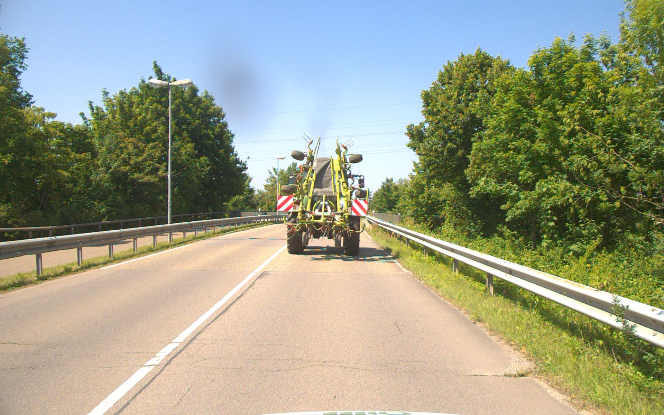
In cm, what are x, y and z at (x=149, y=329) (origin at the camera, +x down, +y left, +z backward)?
(148, 233, -692)

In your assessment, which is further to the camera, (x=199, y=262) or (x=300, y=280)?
(x=199, y=262)

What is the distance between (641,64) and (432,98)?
49.3 ft

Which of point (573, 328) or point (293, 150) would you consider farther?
point (293, 150)

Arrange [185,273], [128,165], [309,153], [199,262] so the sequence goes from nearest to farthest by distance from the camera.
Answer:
[185,273] → [199,262] → [309,153] → [128,165]

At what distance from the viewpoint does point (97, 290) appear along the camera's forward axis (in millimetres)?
9838

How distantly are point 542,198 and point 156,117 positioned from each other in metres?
33.5

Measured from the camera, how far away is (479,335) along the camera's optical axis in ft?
22.3

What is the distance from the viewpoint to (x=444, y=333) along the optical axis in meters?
6.84

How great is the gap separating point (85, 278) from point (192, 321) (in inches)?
202

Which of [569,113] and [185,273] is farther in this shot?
[569,113]

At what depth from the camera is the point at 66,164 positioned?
88.4ft

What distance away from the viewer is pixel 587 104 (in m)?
16.6

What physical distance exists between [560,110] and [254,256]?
31.6 feet

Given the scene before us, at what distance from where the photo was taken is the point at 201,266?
14.0 metres

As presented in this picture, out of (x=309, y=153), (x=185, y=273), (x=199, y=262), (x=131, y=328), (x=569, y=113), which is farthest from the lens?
(x=569, y=113)

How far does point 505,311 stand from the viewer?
7690 mm

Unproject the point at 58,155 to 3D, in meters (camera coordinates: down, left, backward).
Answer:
(-2.25, 13.65, -27.29)

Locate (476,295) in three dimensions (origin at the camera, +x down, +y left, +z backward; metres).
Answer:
(1.41, -2.24, -9.01)

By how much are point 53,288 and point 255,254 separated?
7586 mm

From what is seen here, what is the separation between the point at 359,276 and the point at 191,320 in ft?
18.0

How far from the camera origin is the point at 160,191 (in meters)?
37.8

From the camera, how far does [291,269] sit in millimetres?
13497
